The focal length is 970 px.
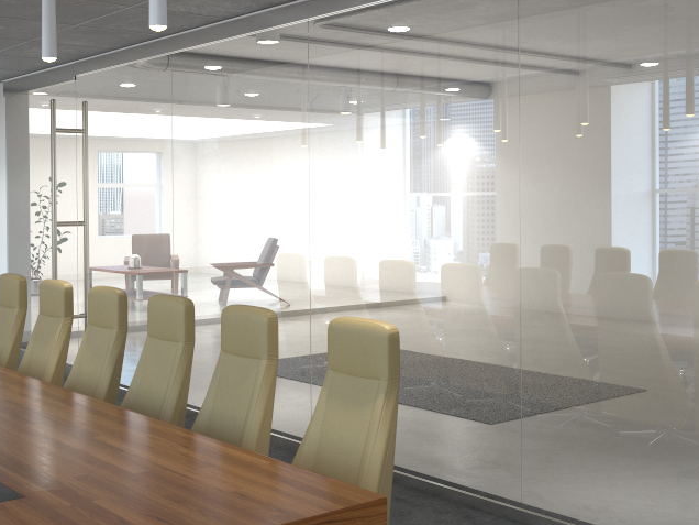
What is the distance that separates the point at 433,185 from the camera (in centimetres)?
649

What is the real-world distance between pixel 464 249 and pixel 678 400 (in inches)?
64.3

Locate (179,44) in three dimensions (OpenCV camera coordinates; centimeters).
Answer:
(-154, -198, 869)

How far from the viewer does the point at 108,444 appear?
4271 millimetres

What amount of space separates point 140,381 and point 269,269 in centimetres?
224

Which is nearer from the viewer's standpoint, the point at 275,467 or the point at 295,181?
the point at 275,467

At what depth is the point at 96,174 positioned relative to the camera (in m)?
10.1

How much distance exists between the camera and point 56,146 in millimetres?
10771

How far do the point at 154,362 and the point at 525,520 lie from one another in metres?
2.42

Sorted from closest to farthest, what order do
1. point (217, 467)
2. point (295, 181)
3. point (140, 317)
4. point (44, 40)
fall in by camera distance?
point (217, 467), point (44, 40), point (295, 181), point (140, 317)

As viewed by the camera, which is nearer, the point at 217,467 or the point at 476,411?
the point at 217,467

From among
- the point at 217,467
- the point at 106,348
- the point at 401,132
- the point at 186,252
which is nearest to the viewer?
the point at 217,467

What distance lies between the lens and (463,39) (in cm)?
623

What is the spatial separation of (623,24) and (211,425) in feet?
10.2

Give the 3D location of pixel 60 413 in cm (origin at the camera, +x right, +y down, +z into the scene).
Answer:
(-146, 76, 488)

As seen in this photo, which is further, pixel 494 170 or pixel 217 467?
pixel 494 170

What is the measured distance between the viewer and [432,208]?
256 inches

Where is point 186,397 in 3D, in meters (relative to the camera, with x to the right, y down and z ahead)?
(-0.93, 0.77, 5.56)

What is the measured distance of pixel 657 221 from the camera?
5303 millimetres

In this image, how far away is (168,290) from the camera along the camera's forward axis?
907cm

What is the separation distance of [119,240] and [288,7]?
11.2ft

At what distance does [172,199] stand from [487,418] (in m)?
4.00

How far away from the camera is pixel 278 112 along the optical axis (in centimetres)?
769
